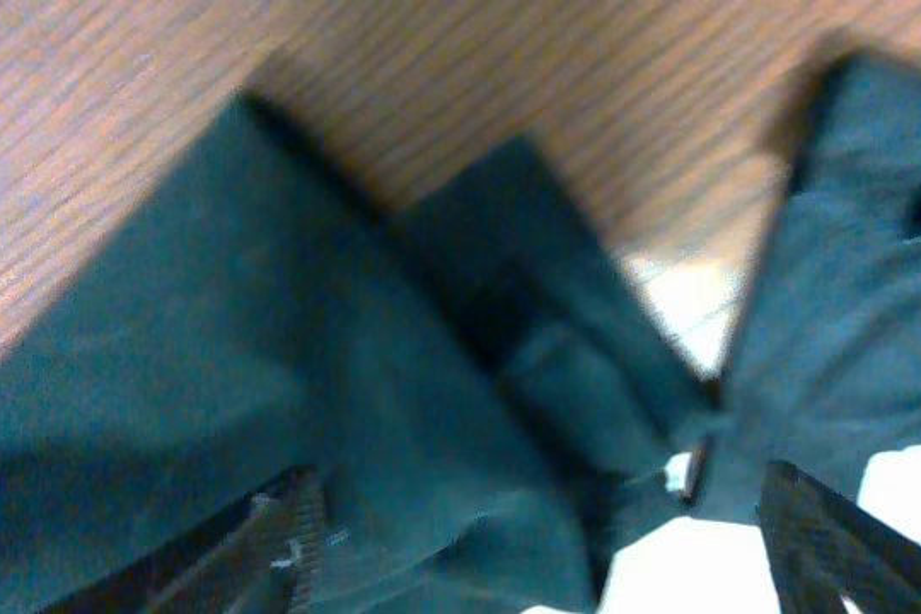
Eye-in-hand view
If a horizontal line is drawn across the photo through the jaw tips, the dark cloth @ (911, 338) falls above it.
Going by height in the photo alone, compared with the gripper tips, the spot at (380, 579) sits lower.
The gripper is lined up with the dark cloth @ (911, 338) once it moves 0.10 meters to the right and 0.00 meters up.
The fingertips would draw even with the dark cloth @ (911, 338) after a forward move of 0.05 meters.
